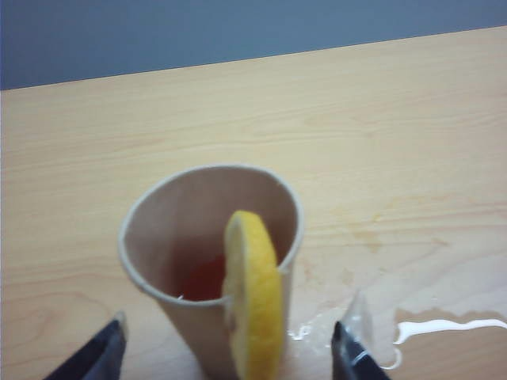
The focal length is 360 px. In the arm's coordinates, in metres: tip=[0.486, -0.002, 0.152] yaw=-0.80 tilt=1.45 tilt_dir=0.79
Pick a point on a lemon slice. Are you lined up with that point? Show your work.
Lemon slice: at (253, 297)
Where the gripper would land if lowered vertically: (225, 336)
Gap right in the image ≈ 0.010 m
Gap up in the image ≈ 0.000 m
Image right, in the arm's axes = (cos(yaw), sin(yaw)) = (cos(-0.80), sin(-0.80)) = (0.697, -0.717)
Image up, in the arm's axes = (-sin(yaw), cos(yaw)) = (0.717, 0.697)
Move = gap right * image right + gap up * image up = 0.010 * (0.697, -0.717) + 0.000 * (0.717, 0.697) = (0.007, -0.007) m
Goal = tip + move = (0.486, -0.002) + (0.007, -0.007) = (0.493, -0.009) m
Length of the move = sqrt(0.007^2 + (-0.007)^2) = 0.010 m
Lined up (within 0.02 m)? 0.010 < 0.02, so yes
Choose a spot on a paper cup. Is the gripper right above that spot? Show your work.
Paper cup: at (170, 238)
Where the gripper would land if lowered vertically: (225, 336)
Gap right in the image ≈ -0.038 m
Gap up in the image ≈ 0.070 m
Image right, in the arm's axes = (cos(yaw), sin(yaw)) = (cos(-0.80), sin(-0.80)) = (0.697, -0.717)
Image up, in the arm's axes = (-sin(yaw), cos(yaw)) = (0.717, 0.697)
Move = gap right * image right + gap up * image up = -0.038 * (0.697, -0.717) + 0.070 * (0.717, 0.697) = (0.024, 0.076) m
Goal = tip + move = (0.486, -0.002) + (0.024, 0.076) = (0.510, 0.074) m
Length of the move = sqrt(0.024^2 + 0.076^2) = 0.080 m
Lined up (within 0.02 m)? 0.080 >= 0.02, so no
